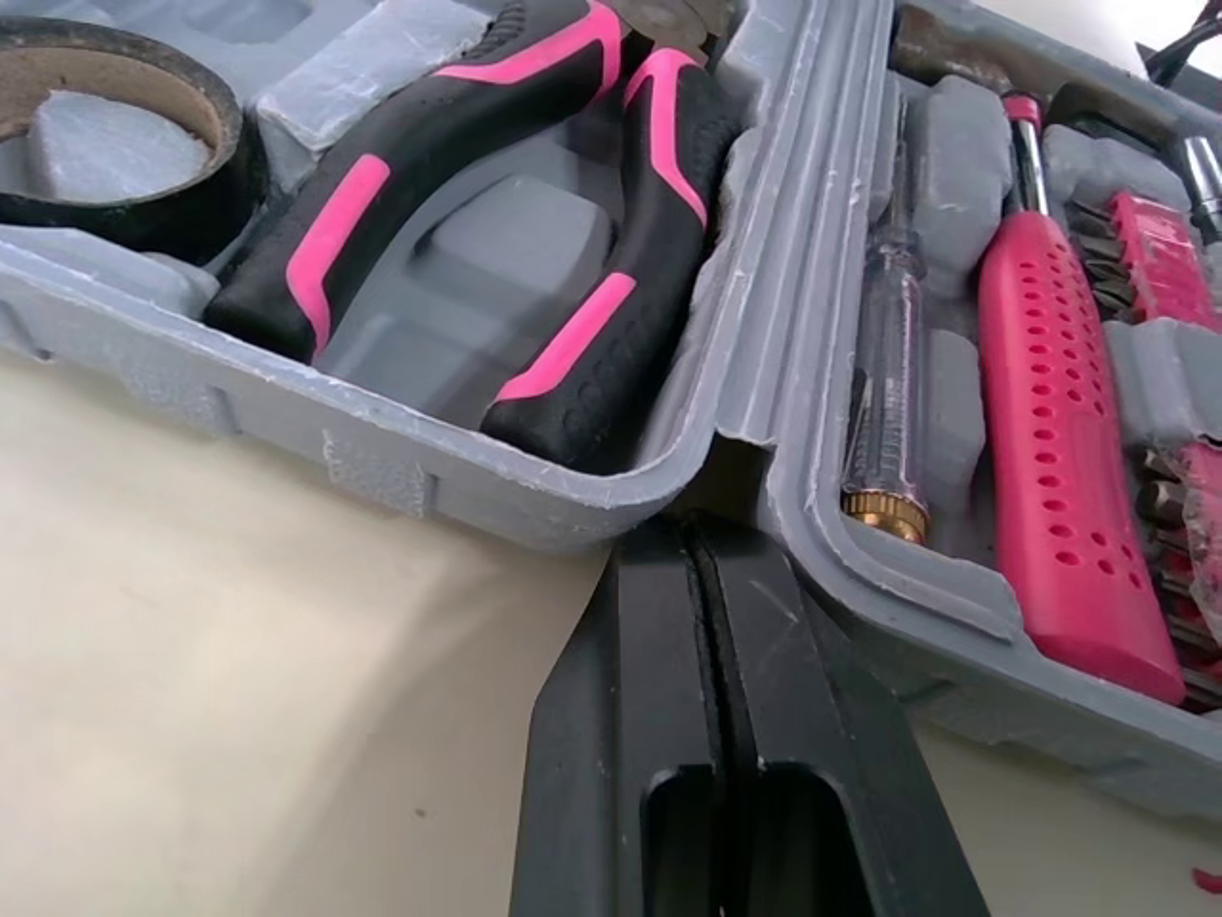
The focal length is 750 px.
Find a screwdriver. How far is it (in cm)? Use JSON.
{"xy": [1072, 562], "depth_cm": 9.3}
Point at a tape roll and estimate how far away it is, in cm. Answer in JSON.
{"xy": [188, 220], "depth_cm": 9.4}
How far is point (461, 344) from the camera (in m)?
0.103
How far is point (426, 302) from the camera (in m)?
0.106
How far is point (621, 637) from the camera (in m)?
0.065
